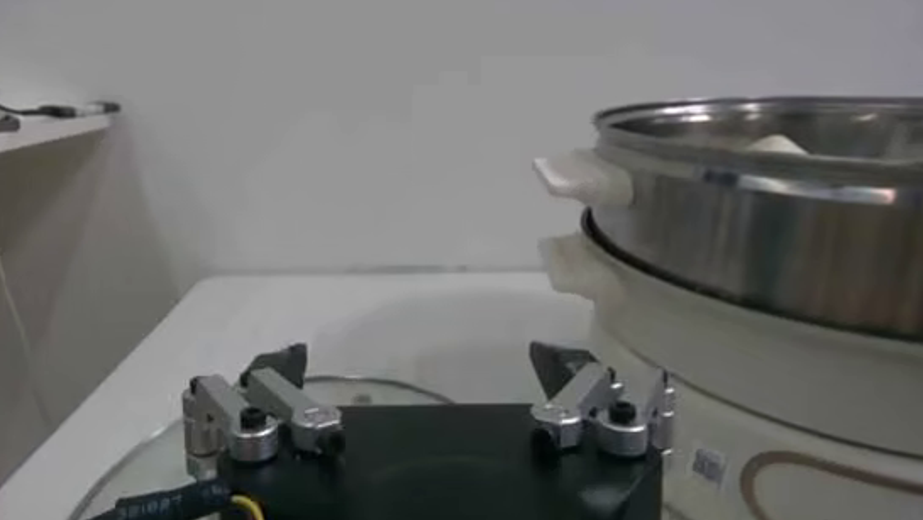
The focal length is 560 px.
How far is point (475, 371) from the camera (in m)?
0.484
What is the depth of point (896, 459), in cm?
24.6
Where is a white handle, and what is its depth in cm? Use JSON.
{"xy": [580, 177], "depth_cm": 31.8}
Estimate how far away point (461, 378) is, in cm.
47.3
